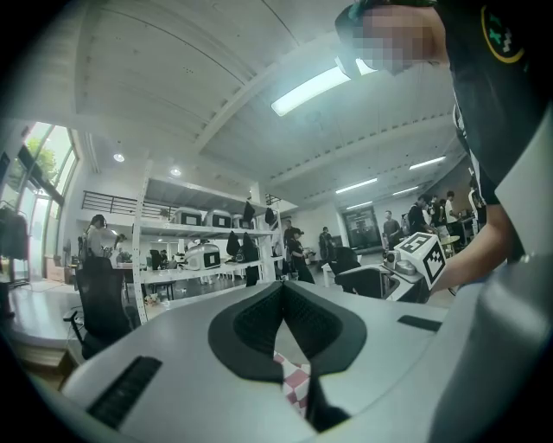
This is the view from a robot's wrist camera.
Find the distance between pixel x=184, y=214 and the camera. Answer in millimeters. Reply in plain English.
Seen from the camera, pixel x=184, y=214 lies at a depth of 1159 millimeters.
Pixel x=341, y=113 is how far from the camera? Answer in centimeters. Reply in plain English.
Seen from the camera, pixel x=341, y=113 lies at a depth of 151.0 centimeters.
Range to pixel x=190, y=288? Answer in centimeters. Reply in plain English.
Pixel x=190, y=288 is at a depth of 295.4 centimeters.
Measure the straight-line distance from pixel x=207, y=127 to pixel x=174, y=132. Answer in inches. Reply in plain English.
Taking depth into account, pixel x=207, y=127 and pixel x=174, y=132 are 22.0 inches apart.
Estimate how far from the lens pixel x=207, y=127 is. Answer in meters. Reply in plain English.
Pixel x=207, y=127 is at a depth of 1.411 meters.
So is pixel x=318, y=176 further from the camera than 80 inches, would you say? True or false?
true
